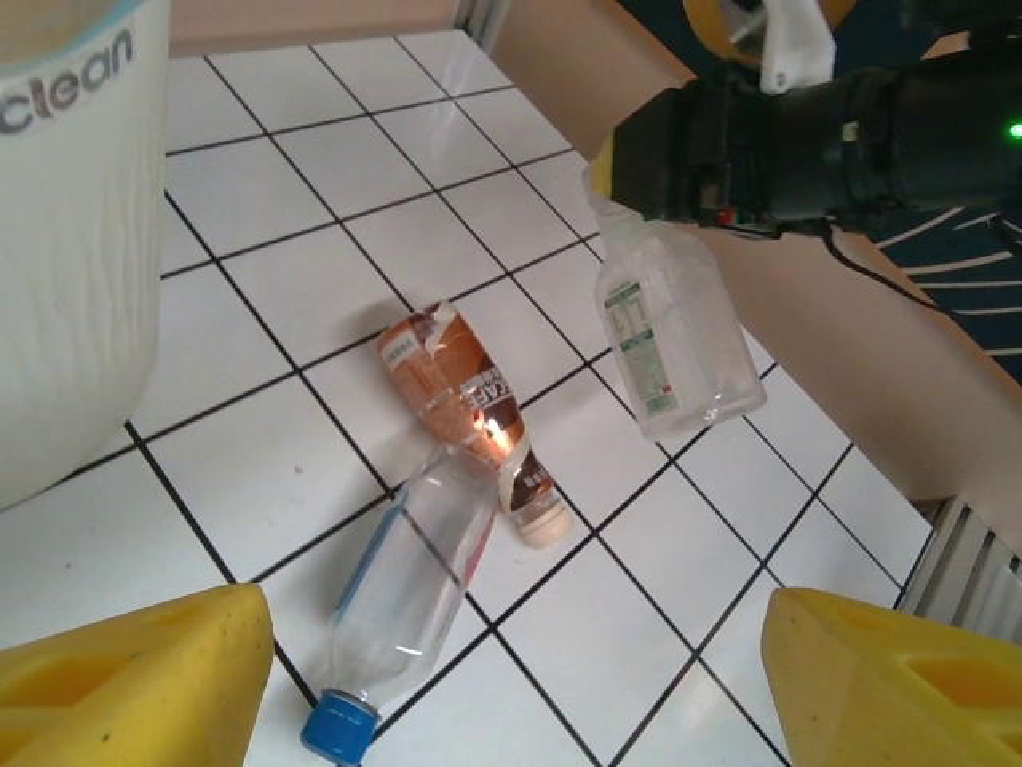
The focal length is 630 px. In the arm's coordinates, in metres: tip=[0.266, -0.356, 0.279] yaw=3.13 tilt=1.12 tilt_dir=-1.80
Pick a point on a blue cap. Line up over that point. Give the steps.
Blue cap: at (339, 727)
Spot straight below the gripper: (287, 760)
Gap right in the picture ≈ 0.015 m
Gap up in the picture ≈ 0.010 m
Picture right, in the arm's axes = (cos(yaw), sin(yaw)) = (cos(3.13), sin(3.13)) = (-1.000, 0.012)
Picture up, in the arm's axes = (-sin(yaw), cos(yaw)) = (-0.012, -1.000)
Move = gap right * picture right + gap up * picture up = 0.015 * (-1.000, 0.012) + 0.010 * (-0.012, -1.000) = (-0.015, -0.010) m
Target = tip + move = (0.266, -0.356) + (-0.015, -0.010) = (0.251, -0.366) m
Length of the move = sqrt((-0.015)^2 + (-0.010)^2) = 0.018 m
Lined up to begin with (within 0.02 m)? 0.018 < 0.02, so yes
